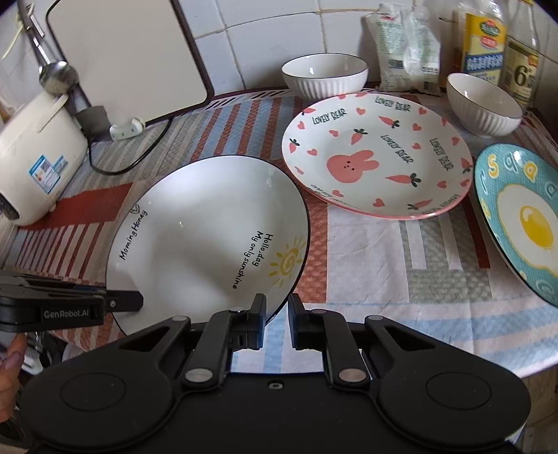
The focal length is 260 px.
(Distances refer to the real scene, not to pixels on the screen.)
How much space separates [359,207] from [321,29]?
30.5cm

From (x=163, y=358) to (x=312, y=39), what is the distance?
0.439 m

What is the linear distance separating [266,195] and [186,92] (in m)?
0.289

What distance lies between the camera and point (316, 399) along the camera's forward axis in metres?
0.050

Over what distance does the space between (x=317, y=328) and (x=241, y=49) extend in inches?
17.02

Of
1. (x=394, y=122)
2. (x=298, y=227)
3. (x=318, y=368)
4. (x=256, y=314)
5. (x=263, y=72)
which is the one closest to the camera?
(x=256, y=314)

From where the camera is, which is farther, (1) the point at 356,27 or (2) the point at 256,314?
(1) the point at 356,27

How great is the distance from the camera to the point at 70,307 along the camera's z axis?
112mm

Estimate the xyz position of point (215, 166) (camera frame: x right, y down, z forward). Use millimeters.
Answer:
(-61, -78, 256)

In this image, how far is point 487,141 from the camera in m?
0.241

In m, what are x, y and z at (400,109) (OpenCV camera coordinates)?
(0.154, -0.164, 0.263)

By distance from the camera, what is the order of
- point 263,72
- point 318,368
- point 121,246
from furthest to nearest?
point 263,72 → point 121,246 → point 318,368

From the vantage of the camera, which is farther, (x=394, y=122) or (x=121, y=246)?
(x=394, y=122)

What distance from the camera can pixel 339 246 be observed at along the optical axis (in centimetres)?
21.4

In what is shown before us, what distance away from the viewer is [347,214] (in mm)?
228

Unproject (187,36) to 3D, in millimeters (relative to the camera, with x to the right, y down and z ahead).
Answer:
(-133, -313, 287)

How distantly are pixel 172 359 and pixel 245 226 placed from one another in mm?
172

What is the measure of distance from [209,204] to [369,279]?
6.58 inches

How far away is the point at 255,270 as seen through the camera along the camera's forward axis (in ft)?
0.686

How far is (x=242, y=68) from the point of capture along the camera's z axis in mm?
372

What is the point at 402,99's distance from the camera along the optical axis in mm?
258

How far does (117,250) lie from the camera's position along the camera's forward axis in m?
0.227

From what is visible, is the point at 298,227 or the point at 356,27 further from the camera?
the point at 356,27
